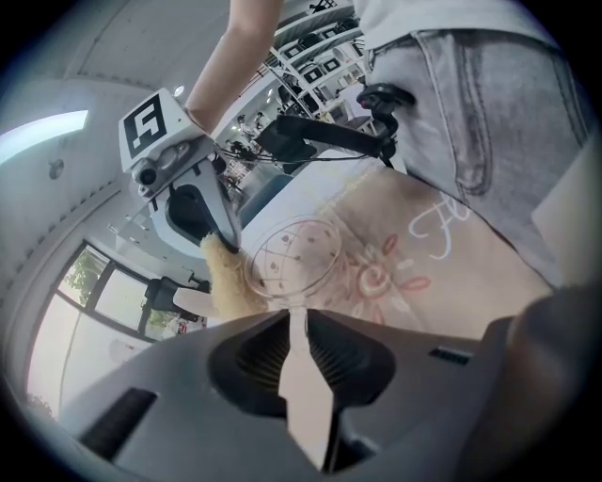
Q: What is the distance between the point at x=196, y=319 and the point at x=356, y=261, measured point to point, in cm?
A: Around 220.3cm.
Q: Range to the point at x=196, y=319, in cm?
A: Close to 149.6cm.
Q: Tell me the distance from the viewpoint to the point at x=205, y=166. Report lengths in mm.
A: Somewhere near 123mm.
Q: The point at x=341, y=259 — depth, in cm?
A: I'd say 18.8cm.
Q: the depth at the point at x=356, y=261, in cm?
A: Its depth is about 17.2cm.
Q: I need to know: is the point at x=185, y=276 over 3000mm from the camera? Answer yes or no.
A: no
